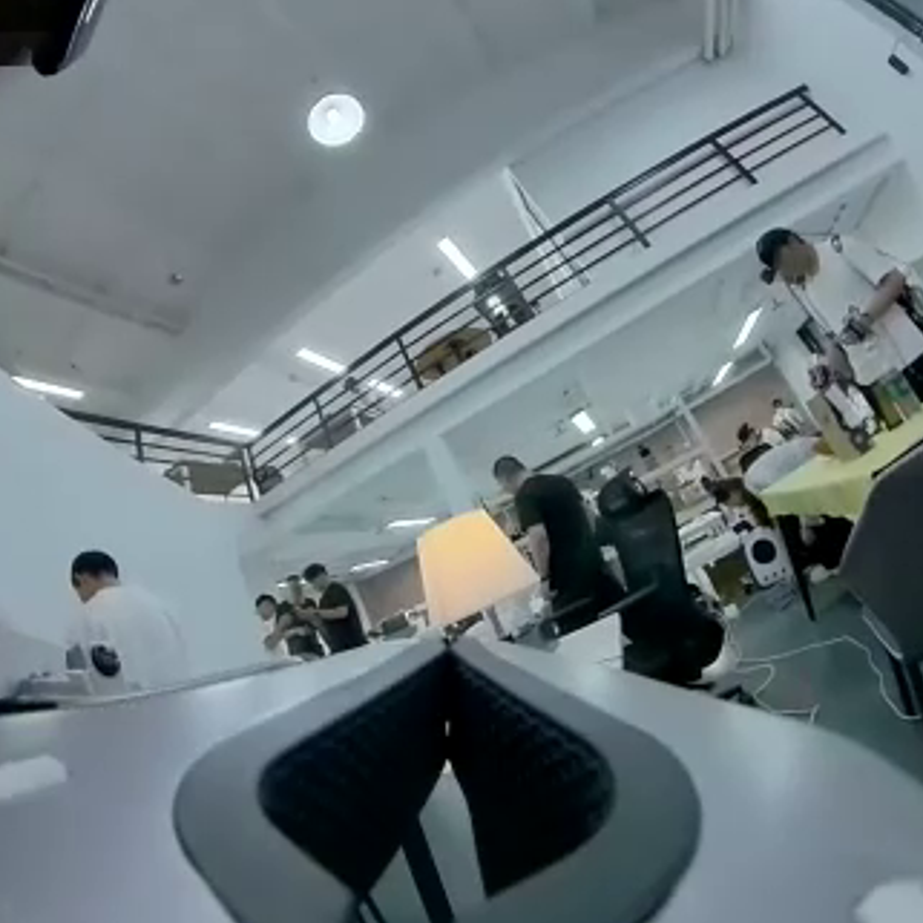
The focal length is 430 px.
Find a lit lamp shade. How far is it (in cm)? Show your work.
Position in the image: (473, 567)
Opposite edges: (443, 521), (486, 608)
Span in pixels = sqrt((486 - 443)**2 + (608 - 521)**2) = 97 px
Actual span ~ 16.8 cm
Distance = focal length * actual span / span in pixels = 430 * 16.8 / 97 = 74.5 cm
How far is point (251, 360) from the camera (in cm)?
554.8
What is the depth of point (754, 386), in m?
6.633
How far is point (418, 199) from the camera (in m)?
4.703
